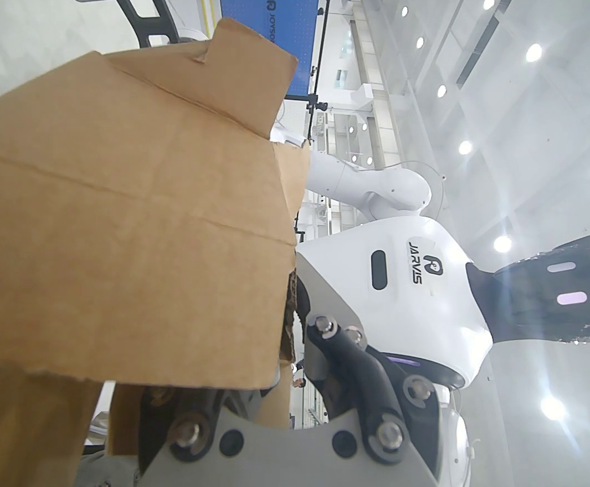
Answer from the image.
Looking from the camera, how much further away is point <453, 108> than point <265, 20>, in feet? About 5.4 feet further away.
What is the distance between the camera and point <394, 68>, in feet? The depth is 18.5 feet.
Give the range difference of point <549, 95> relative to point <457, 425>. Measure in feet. Something like 8.4 feet.
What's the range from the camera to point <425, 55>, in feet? Roughly 15.9 feet.
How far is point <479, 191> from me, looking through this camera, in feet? I'd estimate 12.3 feet.
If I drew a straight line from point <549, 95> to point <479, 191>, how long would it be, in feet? Approximately 4.3 feet.
